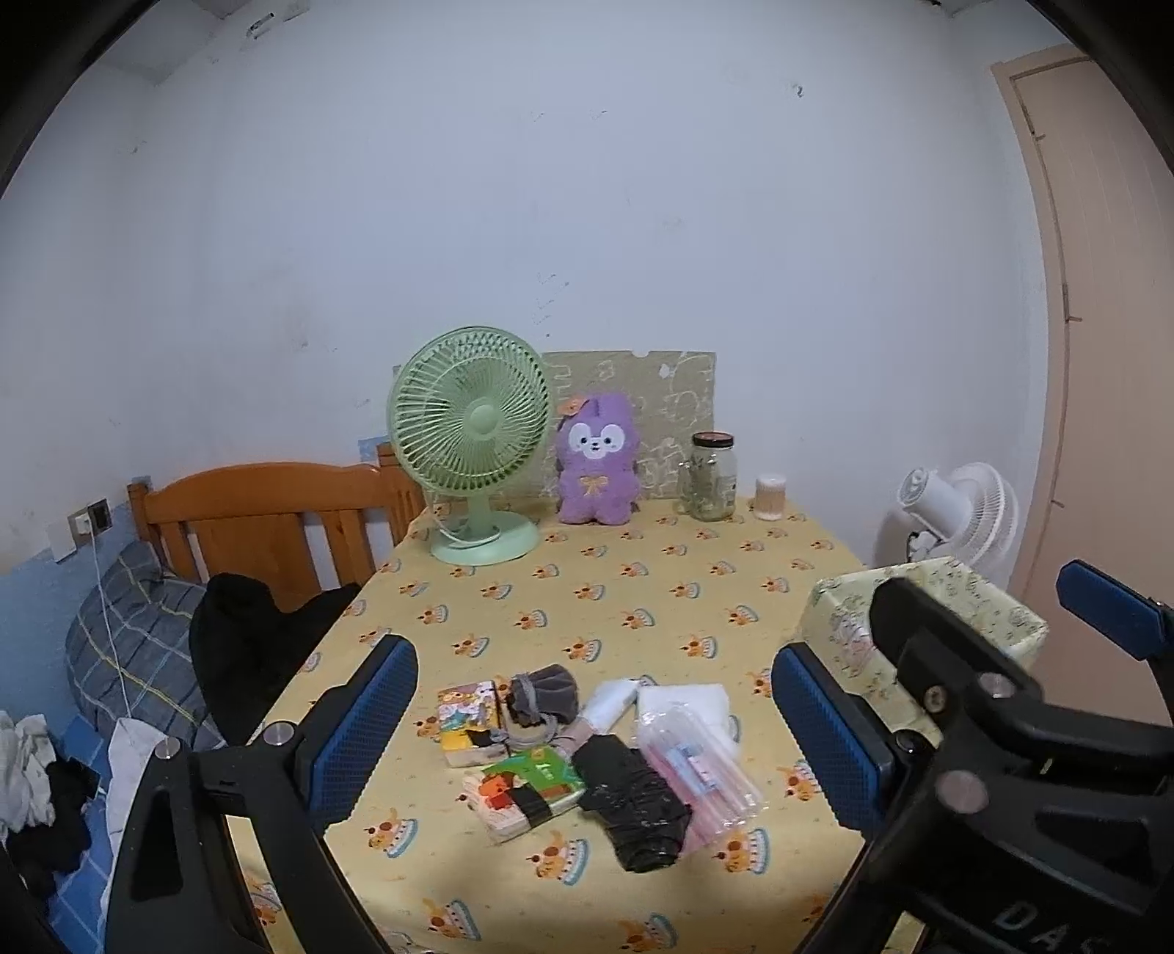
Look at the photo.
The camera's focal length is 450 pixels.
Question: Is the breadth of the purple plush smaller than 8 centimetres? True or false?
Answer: False

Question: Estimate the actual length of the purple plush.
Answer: 22.4 centimetres

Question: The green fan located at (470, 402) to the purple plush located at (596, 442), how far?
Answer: 27.1 centimetres

